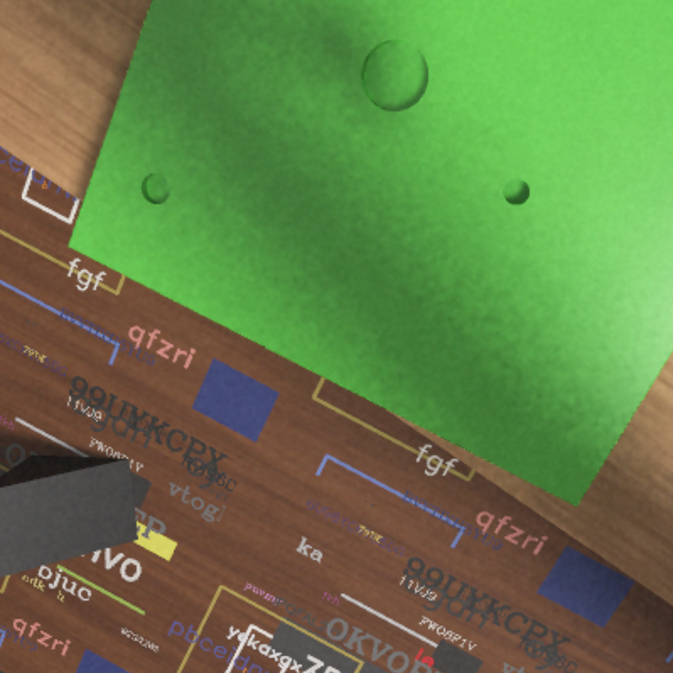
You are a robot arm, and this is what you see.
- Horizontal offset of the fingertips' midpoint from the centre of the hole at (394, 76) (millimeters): 70
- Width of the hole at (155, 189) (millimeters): 11
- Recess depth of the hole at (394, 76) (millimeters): 6
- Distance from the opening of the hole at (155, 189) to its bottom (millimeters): 4
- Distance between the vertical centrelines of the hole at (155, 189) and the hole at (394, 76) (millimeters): 94
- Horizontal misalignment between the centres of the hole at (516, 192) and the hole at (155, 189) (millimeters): 127
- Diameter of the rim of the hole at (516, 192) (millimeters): 9
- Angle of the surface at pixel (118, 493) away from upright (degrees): 49
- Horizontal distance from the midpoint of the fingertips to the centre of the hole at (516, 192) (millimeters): 34
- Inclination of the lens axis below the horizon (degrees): 70
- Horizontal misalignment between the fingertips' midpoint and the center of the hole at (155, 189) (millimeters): 113
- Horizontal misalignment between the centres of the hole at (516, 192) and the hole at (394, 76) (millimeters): 55
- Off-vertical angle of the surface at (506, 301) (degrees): 90
